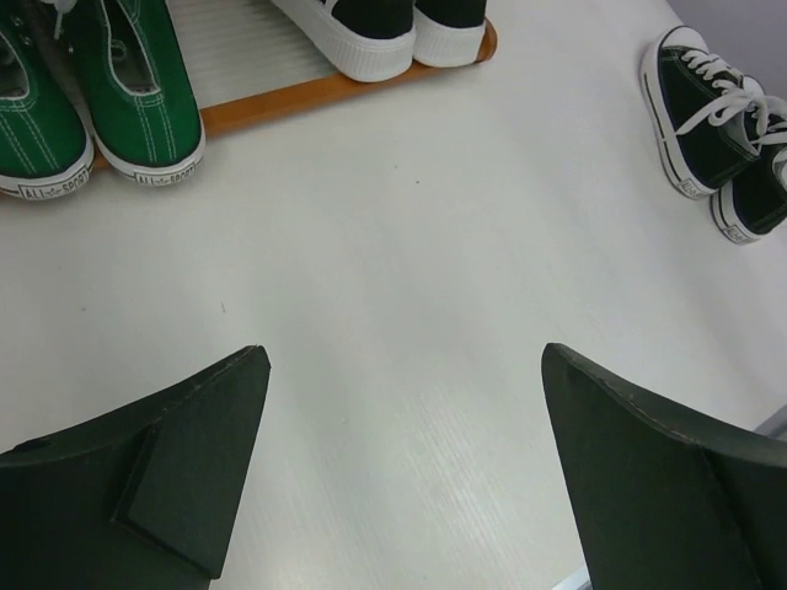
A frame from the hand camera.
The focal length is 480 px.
1. Is the black canvas shoe at 449,25's center x pixel coordinate greater than the green shoe at 127,60's?
Yes
2. To bring the black canvas shoe at 449,25 into the middle of the view after focusing on the green shoe at 127,60, should I tell the operator to pan left or right?
Right
